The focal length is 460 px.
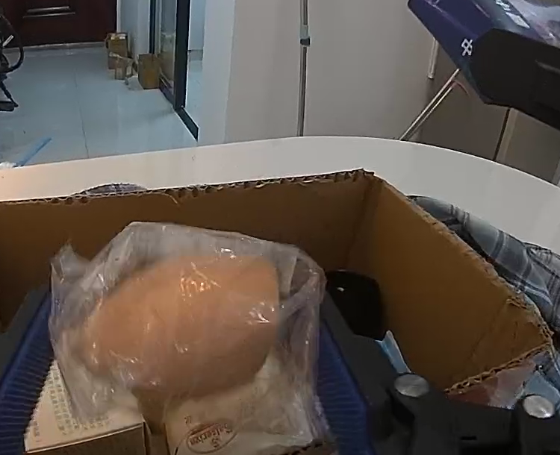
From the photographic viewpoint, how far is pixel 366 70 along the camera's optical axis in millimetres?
1686

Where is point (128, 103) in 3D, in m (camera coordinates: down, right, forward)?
(-0.721, -0.867, 2.491)

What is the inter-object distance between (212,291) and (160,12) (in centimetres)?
289.8

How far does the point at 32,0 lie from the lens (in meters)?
3.047

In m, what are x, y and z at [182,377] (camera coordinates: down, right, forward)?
(0.033, -0.020, 0.096)

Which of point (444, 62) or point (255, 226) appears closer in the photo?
point (255, 226)

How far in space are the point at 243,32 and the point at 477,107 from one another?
96.5 cm

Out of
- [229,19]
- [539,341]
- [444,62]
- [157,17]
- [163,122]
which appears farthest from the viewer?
[157,17]

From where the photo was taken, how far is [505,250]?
311mm

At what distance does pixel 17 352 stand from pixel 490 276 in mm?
180

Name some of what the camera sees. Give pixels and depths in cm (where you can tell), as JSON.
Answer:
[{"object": "clear plastic bag", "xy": [180, 321]}, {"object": "open cardboard box", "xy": [464, 268], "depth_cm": 19.9}]

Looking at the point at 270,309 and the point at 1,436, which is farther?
the point at 270,309

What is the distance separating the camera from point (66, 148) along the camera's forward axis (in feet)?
6.351

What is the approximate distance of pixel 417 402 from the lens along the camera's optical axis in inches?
2.99

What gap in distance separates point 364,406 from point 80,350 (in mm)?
68

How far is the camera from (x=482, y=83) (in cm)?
11.2

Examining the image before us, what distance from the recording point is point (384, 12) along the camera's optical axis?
1582mm

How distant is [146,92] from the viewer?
8.807 feet
